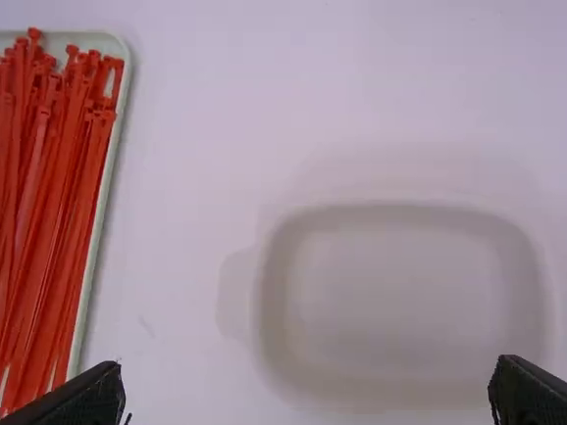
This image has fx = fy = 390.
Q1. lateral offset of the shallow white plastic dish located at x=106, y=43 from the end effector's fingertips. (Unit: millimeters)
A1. Left 185mm.

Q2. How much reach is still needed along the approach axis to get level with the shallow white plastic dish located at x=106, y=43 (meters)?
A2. 0.319m.

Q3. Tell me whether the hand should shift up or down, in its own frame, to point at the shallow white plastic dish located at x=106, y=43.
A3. Up.

